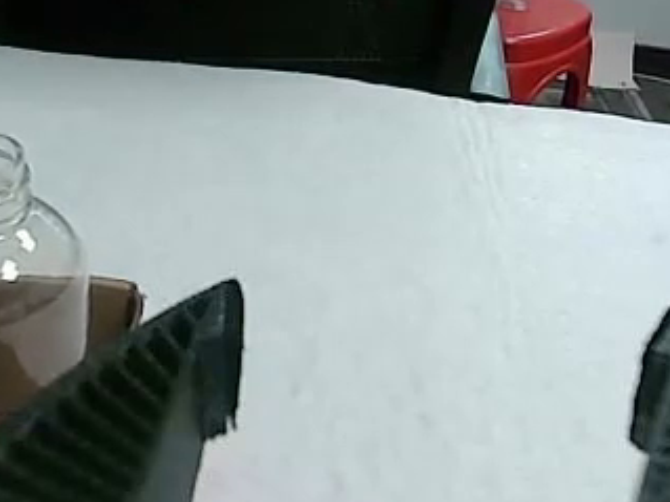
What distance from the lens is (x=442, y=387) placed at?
310mm

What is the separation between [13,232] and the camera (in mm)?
185

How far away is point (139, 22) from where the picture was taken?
60.7 cm

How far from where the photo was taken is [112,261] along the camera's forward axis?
338 millimetres

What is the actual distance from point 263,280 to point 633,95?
188.6cm

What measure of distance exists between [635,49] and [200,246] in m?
2.03

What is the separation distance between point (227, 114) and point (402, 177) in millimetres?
87

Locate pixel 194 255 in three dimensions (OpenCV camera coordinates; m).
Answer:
(-0.052, 0.002, 0.347)

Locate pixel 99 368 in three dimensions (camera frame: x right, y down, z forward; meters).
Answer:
(-0.027, 0.014, 0.111)

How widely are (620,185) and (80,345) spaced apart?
28.0cm

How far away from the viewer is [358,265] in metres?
0.35

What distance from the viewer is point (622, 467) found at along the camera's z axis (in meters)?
0.29

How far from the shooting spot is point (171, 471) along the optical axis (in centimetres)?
10.7

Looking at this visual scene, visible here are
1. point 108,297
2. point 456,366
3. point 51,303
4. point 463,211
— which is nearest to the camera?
point 51,303

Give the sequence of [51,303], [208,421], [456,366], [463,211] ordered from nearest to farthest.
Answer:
[208,421], [51,303], [456,366], [463,211]

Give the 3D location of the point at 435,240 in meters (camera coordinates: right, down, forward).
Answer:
(0.039, -0.004, 0.371)

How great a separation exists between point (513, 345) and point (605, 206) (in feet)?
0.34

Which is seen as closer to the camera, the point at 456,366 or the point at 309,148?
the point at 456,366

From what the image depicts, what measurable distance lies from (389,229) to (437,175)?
4.8 cm

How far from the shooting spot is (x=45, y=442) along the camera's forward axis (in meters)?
0.10

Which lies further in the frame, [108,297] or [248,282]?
[248,282]

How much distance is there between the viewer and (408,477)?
0.28 meters

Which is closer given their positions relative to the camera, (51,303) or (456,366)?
(51,303)
